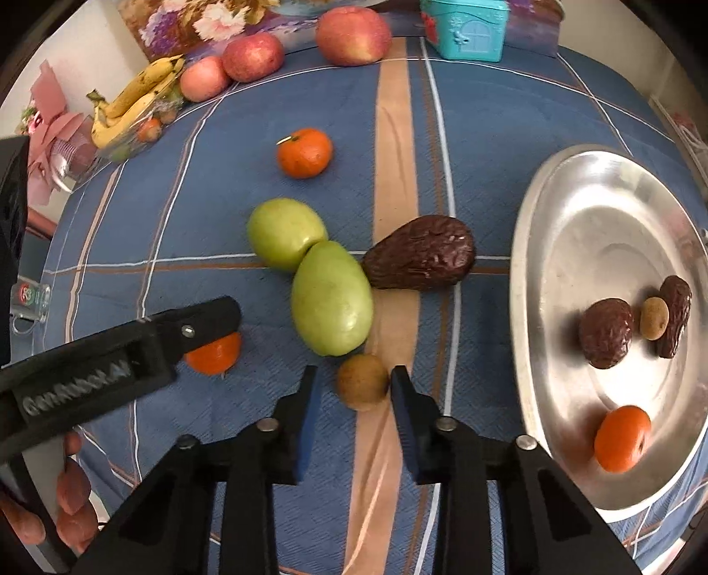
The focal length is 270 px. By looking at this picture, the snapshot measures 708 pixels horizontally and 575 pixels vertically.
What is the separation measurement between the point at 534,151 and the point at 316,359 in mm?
202

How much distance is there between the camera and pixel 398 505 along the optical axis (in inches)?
4.59

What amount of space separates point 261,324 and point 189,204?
14.2 cm

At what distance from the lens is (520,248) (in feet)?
0.338

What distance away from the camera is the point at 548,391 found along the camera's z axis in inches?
4.31

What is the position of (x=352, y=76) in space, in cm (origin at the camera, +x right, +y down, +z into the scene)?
(-0.1, -21.6, 19.2)

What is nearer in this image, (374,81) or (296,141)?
(296,141)

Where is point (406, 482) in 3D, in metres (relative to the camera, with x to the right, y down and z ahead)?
(0.028, 0.094, 0.119)

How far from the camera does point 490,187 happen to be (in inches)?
5.62

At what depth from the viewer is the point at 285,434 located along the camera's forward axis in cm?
7.5

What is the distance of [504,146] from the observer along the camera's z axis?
0.472 feet

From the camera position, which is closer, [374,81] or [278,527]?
[278,527]

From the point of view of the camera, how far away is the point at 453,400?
12.5cm

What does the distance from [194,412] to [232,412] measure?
0.115ft

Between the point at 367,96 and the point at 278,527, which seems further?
the point at 367,96

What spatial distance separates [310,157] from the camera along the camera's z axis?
153mm

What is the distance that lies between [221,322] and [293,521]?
0.415ft
